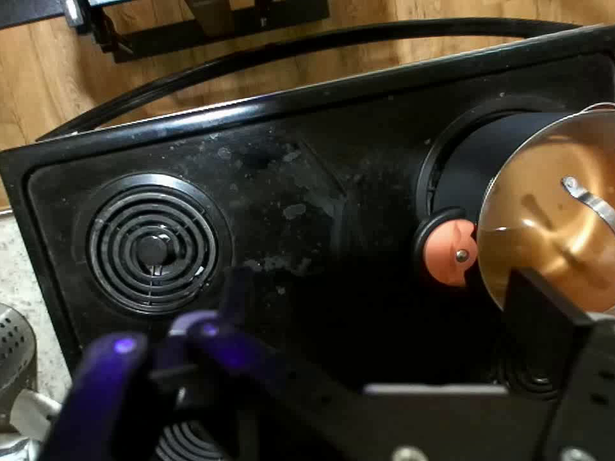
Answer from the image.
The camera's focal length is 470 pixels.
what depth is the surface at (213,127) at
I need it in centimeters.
Depth: 53.5 cm.
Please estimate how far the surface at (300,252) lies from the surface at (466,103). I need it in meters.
Around 0.266 m, point to point.
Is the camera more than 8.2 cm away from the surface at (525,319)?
yes
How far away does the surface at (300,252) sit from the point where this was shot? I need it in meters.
That's 0.587 m.
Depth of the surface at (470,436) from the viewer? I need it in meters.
It's roughly 0.085 m from the lens.
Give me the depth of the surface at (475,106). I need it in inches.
22.3 in or so.
